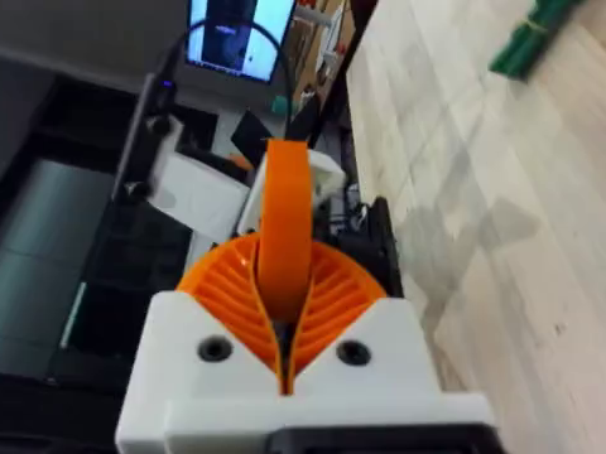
Relative to the camera, the spot at x=154, y=117 sits at a depth of 394 mm.
The spot at x=111, y=225 lies at roughly 3383 mm from the camera.
From the lens, the spot at x=54, y=82 is about 3303 mm away.
In this photo, of the spot at x=240, y=278 and the spot at x=217, y=198, the more distant one is the spot at x=217, y=198.
Of the pair the spot at x=280, y=246 and the spot at x=126, y=111, the one farther out is the spot at x=126, y=111.
The spot at x=240, y=278 and the spot at x=111, y=225 sit about 3539 mm from each other.
The 3D distance between the spot at x=126, y=111 and the spot at x=280, y=246 comes to 3954 mm.
